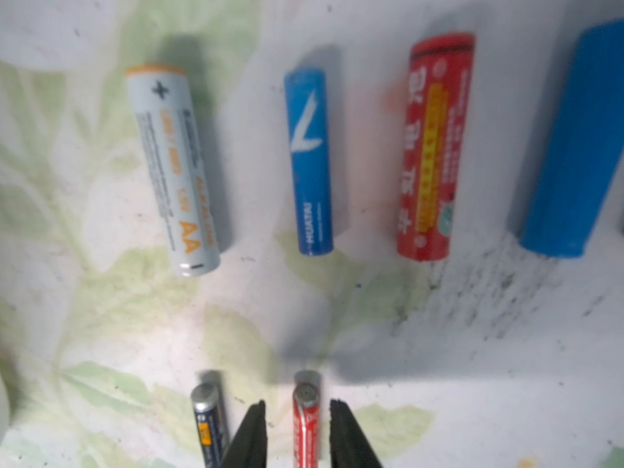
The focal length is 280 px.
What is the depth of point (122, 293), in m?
0.095
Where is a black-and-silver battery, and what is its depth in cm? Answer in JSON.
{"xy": [205, 397], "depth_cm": 10.1}
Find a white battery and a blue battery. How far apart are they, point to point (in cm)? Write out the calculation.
White battery: at (158, 88), depth ~ 6.3 cm
Blue battery: at (305, 82), depth ~ 6.4 cm
Difference across the image ~ 3.3 cm
Depth difference = 6.4 - 6.3 = 0.1 cm
Distance = sqrt(difference across the image**2 + depth difference**2) = sqrt(3.3**2 + 0.1**2) = 3.3 cm
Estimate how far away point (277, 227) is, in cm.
8.4
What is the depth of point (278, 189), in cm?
8.1
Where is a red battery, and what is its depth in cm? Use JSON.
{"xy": [441, 57], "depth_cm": 5.9}
